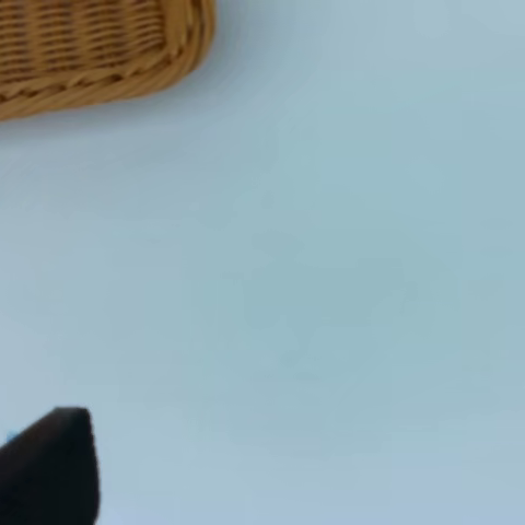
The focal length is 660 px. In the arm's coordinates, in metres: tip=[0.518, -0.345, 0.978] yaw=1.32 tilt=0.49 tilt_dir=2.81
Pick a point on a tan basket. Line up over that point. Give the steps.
Tan basket: at (82, 56)
Spot straight below the gripper: (310, 364)
Offset right in the image ≈ -0.124 m
Offset up in the image ≈ 0.171 m
Image right, in the arm's axes = (cos(yaw), sin(yaw)) = (cos(1.32), sin(1.32)) = (0.248, 0.969)
Image up, in the arm's axes = (-sin(yaw), cos(yaw)) = (-0.969, 0.248)
Move = offset right × image right + offset up × image up = -0.124 × (0.248, 0.969) + 0.171 × (-0.969, 0.248) = (-0.196, -0.078) m
Goal = tip + move = (0.518, -0.345) + (-0.196, -0.078) = (0.322, -0.423) m
Length of the move = √((-0.196)² + (-0.078)²) = 0.211 m
Lined up before the move (within 0.02 m)? 0.211 ≥ 0.02, so no
